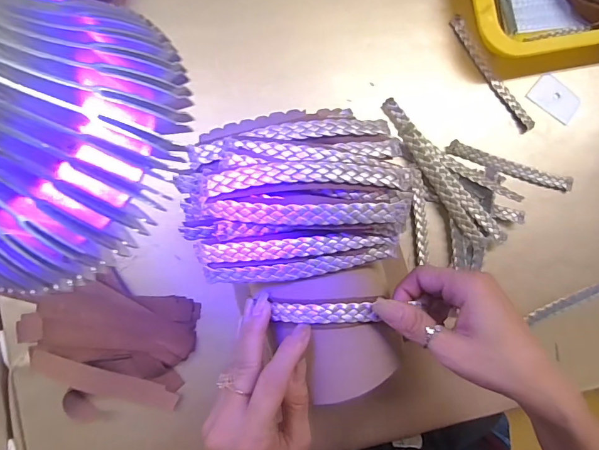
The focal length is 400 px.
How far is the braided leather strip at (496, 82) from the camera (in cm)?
40.9
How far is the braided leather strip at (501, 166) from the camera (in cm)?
41.0
